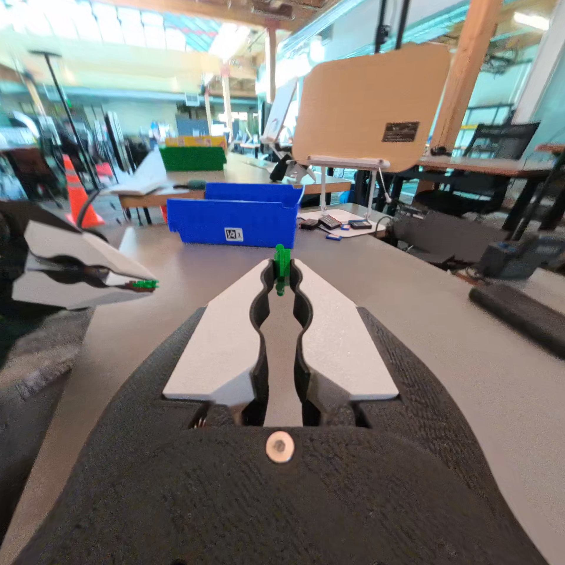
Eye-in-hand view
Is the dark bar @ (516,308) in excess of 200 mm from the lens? yes
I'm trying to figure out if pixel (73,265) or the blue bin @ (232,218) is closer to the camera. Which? pixel (73,265)
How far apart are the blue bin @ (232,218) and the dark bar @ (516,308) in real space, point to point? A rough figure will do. ~49 cm
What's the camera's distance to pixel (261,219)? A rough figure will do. ~50 cm
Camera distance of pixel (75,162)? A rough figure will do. ~377 cm
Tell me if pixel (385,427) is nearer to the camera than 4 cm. no
